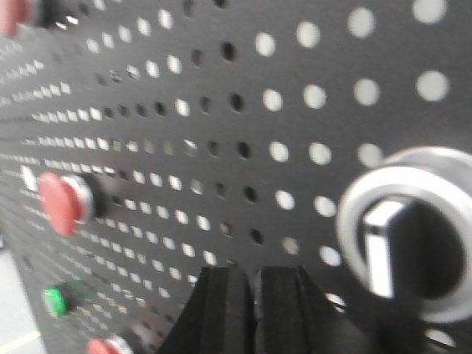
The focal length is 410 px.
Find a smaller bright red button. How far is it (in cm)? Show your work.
Position in the image: (61, 204)
Edges: (47, 172), (74, 233)
Apparent span = √((74 - 47)² + (233 - 172)²) = 67 px
Real span ≈ 3.9 cm
Depth = focal length × real span / apparent span = 410 × 3.9 / 67 = 23.9 cm
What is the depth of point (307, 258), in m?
0.143
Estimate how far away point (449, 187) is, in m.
0.085
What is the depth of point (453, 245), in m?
0.089
